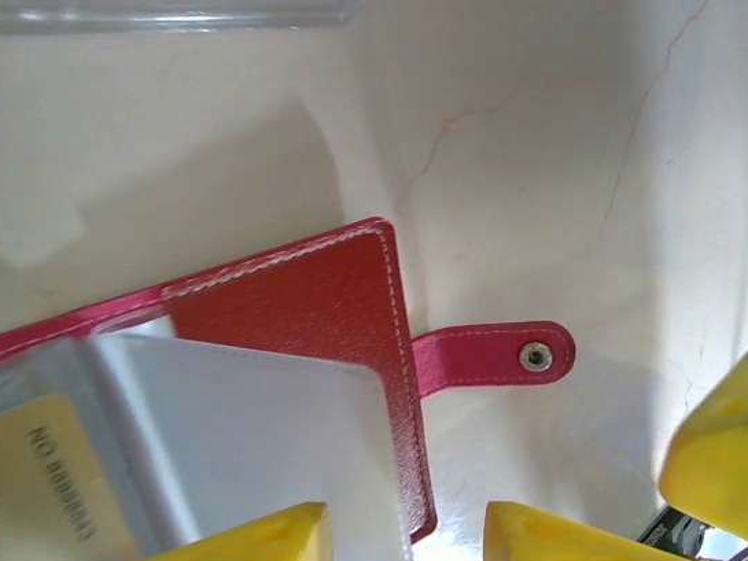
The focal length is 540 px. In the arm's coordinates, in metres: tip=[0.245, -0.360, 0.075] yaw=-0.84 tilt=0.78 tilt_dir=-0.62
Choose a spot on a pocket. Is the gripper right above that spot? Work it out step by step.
Pocket: at (262, 439)
Spot straight below the gripper: (258, 432)
Error right in the picture ≈ 0.001 m
Error up in the picture ≈ -0.002 m
Picture right, in the arm's axes = (cos(yaw), sin(yaw)) = (cos(-0.84), sin(-0.84)) = (0.667, -0.745)
Picture up, in the arm's axes = (-sin(yaw), cos(yaw)) = (0.745, 0.667)
Move = error right * picture right + error up * picture up = 0.001 * (0.667, -0.745) + (-0.002) * (0.745, 0.667) = (-0.001, -0.002) m
New position = tip + move = (0.245, -0.360) + (-0.001, -0.002) = (0.244, -0.362) m
Length of the move = sqrt((-0.001)^2 + (-0.002)^2) = 0.002 m
Lined up (within 0.02 m)? 0.002 < 0.02, so yes
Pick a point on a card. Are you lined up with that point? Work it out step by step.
Card: at (28, 460)
Spot straight below the gripper: (258, 432)
Error right in the picture ≈ -0.046 m
Error up in the picture ≈ 0.013 m (measured in the arm's xy plane; from this camera angle, the point appears below the landing spot)
Picture right, in the arm's axes = (cos(yaw), sin(yaw)) = (cos(-0.84), sin(-0.84)) = (0.667, -0.745)
Picture up, in the arm's axes = (-sin(yaw), cos(yaw)) = (0.745, 0.667)
Move = error right * picture right + error up * picture up = -0.046 * (0.667, -0.745) + 0.013 * (0.745, 0.667) = (-0.021, 0.043) m
New position = tip + move = (0.245, -0.360) + (-0.021, 0.043) = (0.224, -0.317) m
Length of the move = sqrt((-0.021)^2 + 0.043^2) = 0.048 m
Lined up (within 0.02 m)? 0.048 >= 0.02, so no
